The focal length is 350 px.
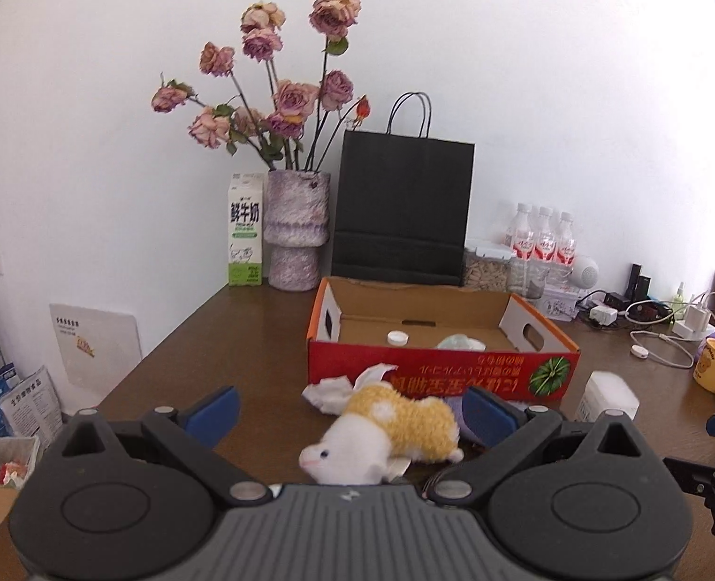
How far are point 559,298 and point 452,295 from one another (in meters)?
0.282

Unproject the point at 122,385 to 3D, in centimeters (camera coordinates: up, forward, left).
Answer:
(-11.1, 33.8, 28.0)

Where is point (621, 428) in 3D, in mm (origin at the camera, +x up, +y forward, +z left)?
(-38, 72, -74)

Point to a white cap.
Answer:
(398, 338)

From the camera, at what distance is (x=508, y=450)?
0.232 ft

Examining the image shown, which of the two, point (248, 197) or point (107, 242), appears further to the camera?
point (107, 242)

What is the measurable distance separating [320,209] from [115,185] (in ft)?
1.949

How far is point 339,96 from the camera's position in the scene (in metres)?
0.522

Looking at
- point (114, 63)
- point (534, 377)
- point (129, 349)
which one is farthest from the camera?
point (129, 349)

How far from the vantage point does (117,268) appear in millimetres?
814

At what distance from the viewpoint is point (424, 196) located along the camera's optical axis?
0.635 meters

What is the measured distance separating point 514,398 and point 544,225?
0.498m

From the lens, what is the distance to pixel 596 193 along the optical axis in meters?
0.711

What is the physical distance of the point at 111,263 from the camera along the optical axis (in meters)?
0.811

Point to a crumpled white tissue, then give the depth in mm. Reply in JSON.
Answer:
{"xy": [336, 392], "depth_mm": 320}

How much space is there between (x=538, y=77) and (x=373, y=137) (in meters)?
0.456

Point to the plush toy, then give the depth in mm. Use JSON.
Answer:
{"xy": [392, 427], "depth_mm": 265}

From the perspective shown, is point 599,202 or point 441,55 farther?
point 599,202

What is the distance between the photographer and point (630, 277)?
0.762 metres

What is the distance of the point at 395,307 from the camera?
22.70 inches
